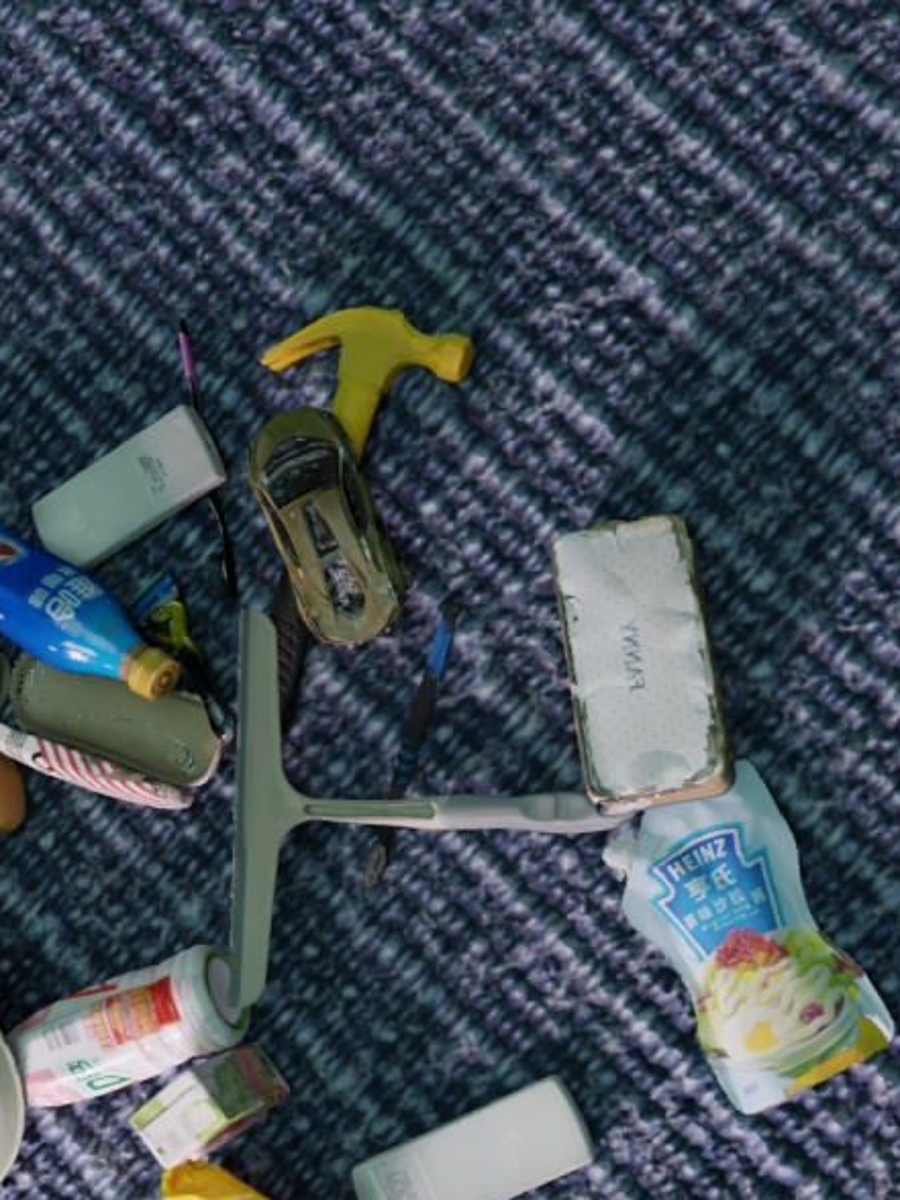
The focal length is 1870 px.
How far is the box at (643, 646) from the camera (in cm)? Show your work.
Edge pixels: (609, 523), (664, 804)
Physical size ≈ 17.0 cm
Apparent size = √((664 - 609)² + (804 - 523)²) = 286 px
Depth = focal length · physical size / apparent size = 1870 · 17.0 / 286 = 111.2 cm
